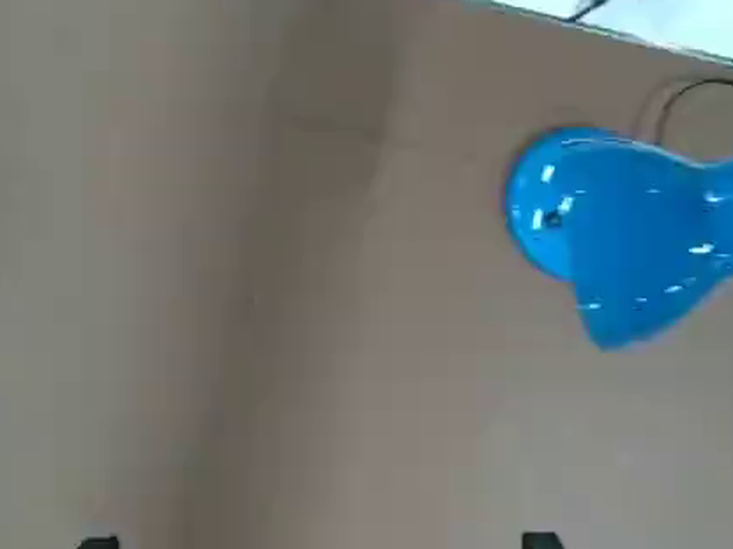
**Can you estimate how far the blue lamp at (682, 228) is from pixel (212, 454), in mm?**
440

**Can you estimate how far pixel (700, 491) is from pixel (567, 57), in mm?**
424

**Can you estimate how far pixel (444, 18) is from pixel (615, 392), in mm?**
376

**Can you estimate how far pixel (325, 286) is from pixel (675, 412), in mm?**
347

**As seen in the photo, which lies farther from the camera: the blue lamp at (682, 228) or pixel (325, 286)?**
pixel (325, 286)

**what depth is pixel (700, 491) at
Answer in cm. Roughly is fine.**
63

